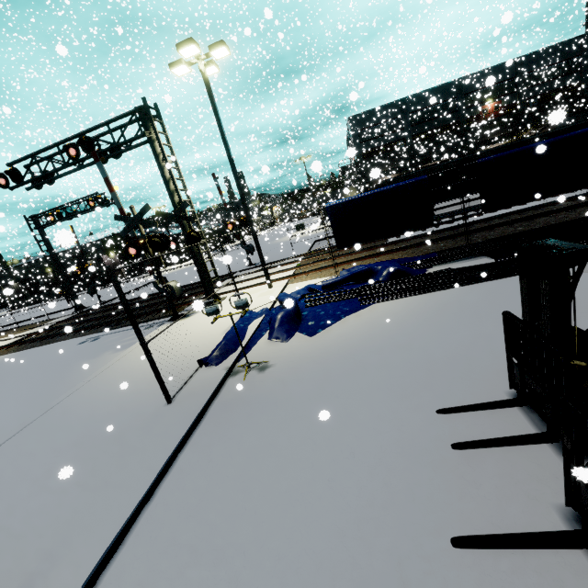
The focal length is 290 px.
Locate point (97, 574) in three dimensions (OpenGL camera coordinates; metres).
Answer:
(-2.20, -3.15, -3.29)

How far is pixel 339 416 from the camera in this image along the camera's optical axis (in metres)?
4.68

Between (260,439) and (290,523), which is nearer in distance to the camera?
(290,523)

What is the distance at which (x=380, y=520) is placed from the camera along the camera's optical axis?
306cm

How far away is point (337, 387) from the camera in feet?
17.8

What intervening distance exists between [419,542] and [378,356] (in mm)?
3508

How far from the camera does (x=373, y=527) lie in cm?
301

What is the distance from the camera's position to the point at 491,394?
4254mm

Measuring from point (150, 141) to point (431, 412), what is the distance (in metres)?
14.1

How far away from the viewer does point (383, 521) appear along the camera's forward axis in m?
3.04

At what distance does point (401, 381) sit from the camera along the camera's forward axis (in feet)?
16.7

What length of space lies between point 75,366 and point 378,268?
12.5 metres

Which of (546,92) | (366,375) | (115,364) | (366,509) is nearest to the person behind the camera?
(366,509)

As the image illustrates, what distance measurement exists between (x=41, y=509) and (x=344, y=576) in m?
4.55

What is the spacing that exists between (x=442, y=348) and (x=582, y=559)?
11.6 ft

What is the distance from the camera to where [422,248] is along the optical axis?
13.3 meters

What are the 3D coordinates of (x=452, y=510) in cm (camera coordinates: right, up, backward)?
(159, -218, -296)

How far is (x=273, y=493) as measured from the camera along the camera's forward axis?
12.1ft

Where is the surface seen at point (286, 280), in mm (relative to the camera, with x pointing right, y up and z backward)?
(-394, 672, -14820)

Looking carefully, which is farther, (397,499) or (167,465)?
(167,465)

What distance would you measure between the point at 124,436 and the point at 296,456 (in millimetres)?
3556

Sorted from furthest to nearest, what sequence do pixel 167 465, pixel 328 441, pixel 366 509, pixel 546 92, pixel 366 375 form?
pixel 546 92 > pixel 366 375 > pixel 167 465 > pixel 328 441 > pixel 366 509

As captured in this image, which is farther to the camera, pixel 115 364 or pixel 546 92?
pixel 546 92
